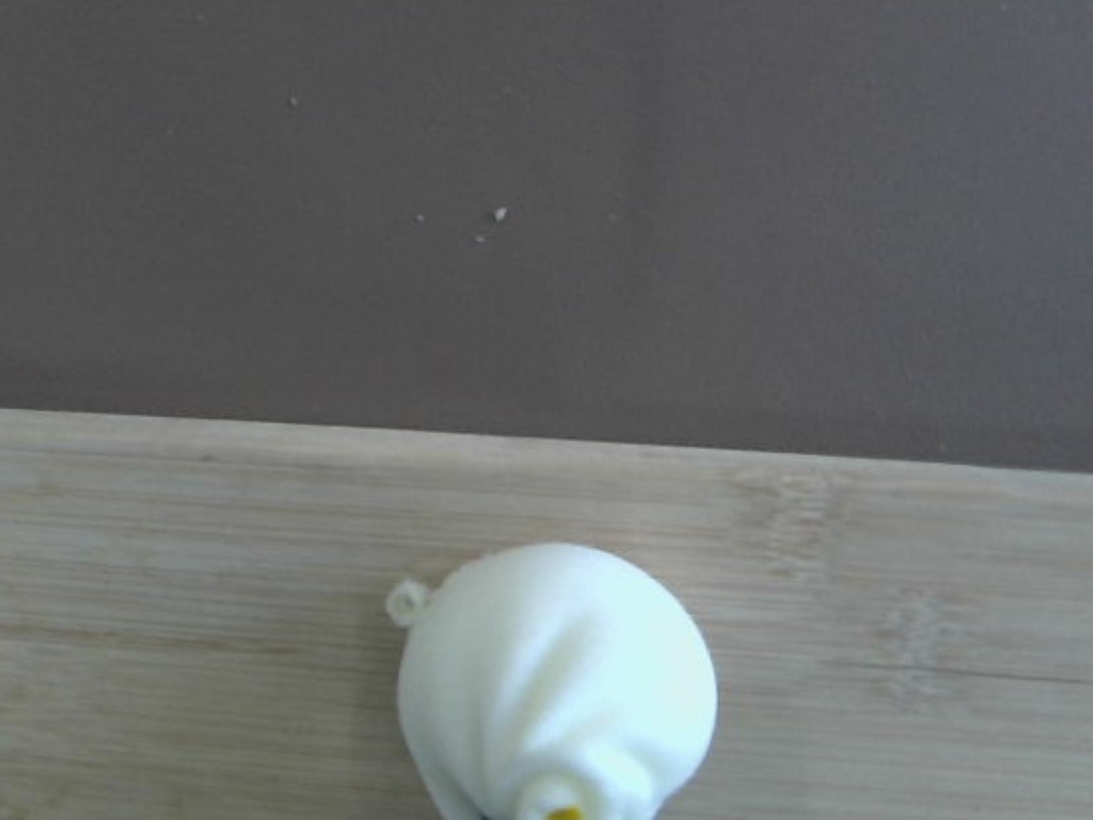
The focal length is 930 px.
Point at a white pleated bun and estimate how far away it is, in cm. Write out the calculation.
Pixel: (553, 681)
Opposite edges: (397, 681), (717, 681)
Size in pixels = 717 - 397 = 320 px
Actual size ≈ 5.2 cm
Depth = focal length * actual size / size in pixels = 930 * 5.2 / 320 = 15.1 cm
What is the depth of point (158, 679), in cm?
17.2
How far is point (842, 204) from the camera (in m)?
0.174
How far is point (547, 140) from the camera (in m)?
0.176
